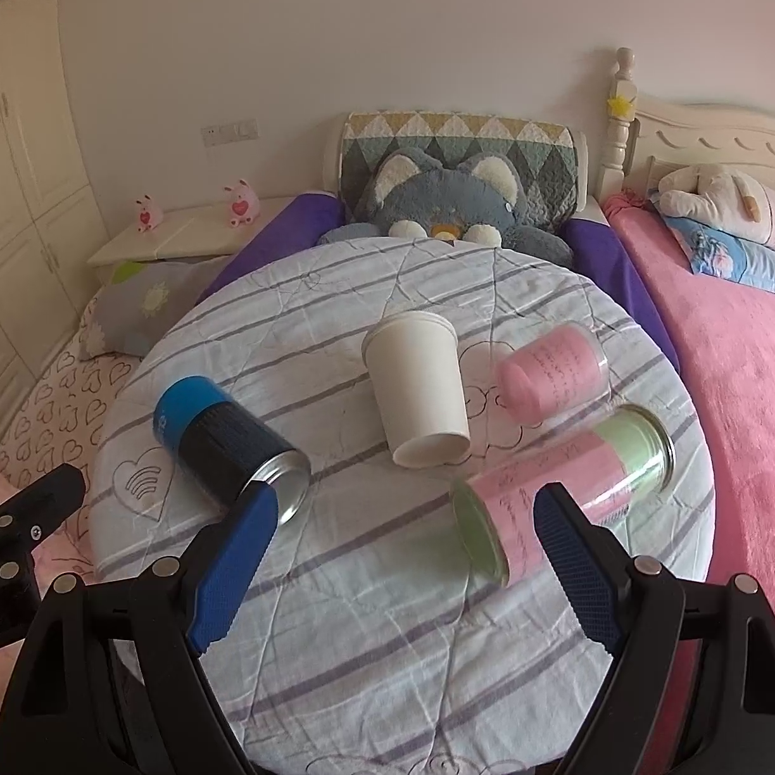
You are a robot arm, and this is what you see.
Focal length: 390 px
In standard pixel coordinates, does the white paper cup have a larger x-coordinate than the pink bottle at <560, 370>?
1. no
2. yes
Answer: 1.
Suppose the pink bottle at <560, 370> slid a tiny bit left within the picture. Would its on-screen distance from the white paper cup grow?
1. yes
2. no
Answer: 2.
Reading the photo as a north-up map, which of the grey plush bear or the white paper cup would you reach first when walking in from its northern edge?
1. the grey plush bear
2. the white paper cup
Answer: 1.
